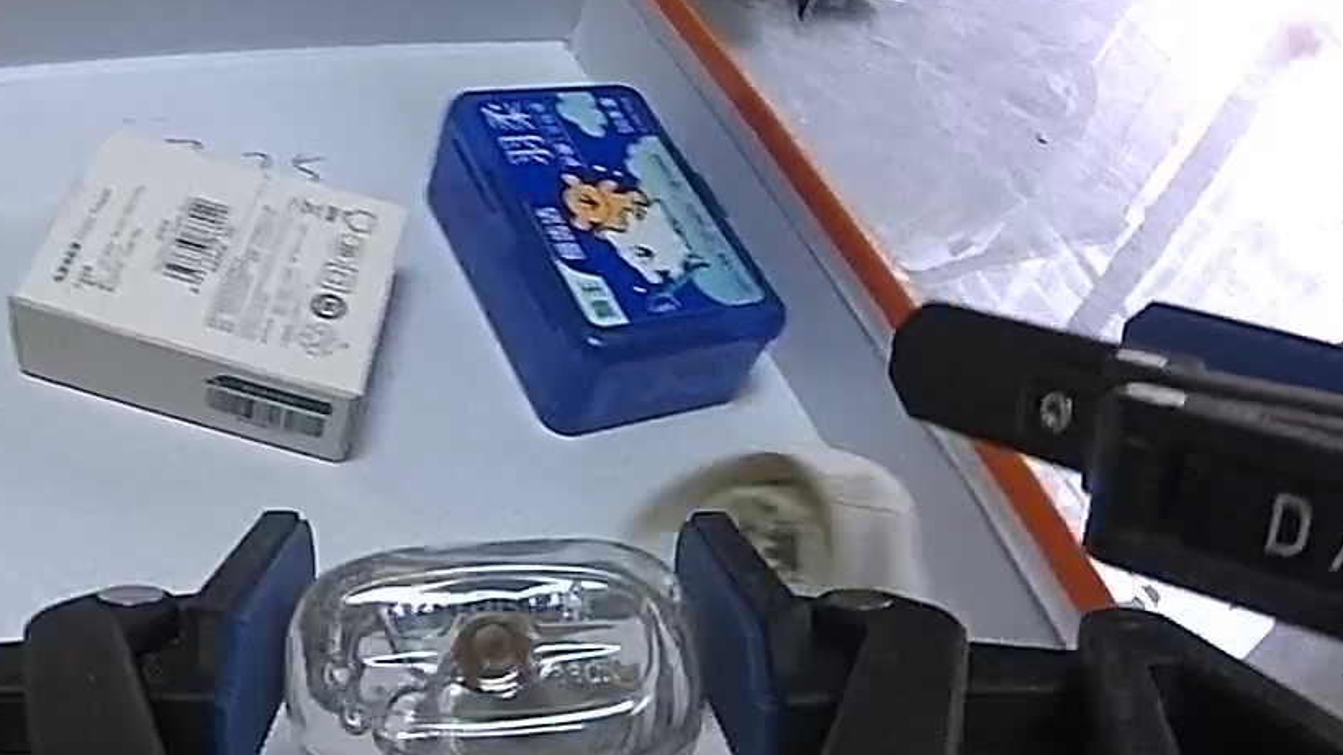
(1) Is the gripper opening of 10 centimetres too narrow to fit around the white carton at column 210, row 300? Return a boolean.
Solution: false
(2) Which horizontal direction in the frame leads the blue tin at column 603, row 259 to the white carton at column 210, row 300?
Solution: left
